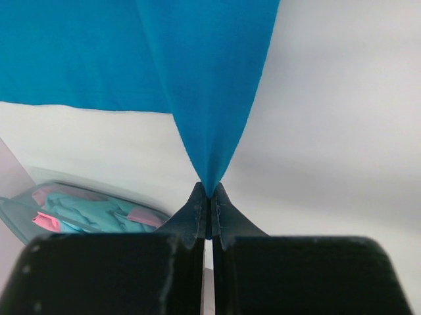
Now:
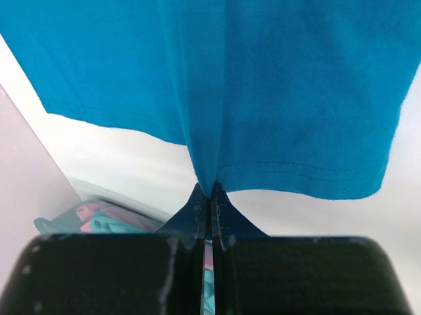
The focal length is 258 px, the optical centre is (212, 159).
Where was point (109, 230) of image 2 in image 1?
[61, 206]
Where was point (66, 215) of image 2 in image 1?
[22, 197]
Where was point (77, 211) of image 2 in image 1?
[33, 195]
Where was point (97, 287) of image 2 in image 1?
on the gripper
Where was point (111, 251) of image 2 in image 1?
on the gripper
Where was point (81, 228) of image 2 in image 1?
[38, 211]
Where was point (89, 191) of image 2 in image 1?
[44, 177]
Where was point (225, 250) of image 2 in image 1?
on the gripper
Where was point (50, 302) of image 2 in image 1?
on the gripper
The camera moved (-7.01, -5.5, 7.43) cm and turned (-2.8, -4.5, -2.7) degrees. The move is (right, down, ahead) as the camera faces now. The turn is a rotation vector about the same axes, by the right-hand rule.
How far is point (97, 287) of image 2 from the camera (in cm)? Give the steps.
In image 1: it moves with the camera, so can't triangulate
Estimated depth ≈ 3.0 cm
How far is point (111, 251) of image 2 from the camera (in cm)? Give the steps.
In image 1: it moves with the camera, so can't triangulate
Estimated depth ≈ 3.3 cm
